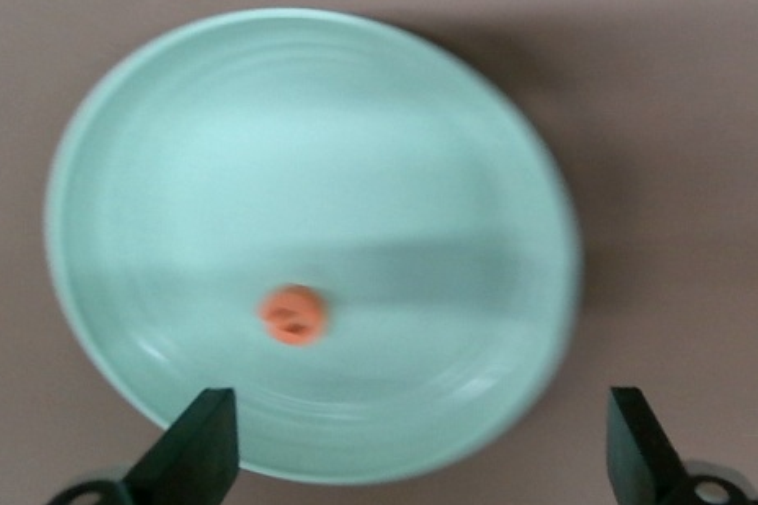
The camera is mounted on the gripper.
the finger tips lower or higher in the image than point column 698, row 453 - higher
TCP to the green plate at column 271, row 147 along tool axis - 3.6 inches
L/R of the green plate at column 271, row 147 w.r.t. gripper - left
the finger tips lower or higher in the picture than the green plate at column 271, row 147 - lower
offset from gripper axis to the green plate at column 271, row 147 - left 2.6 inches, up 2.4 inches
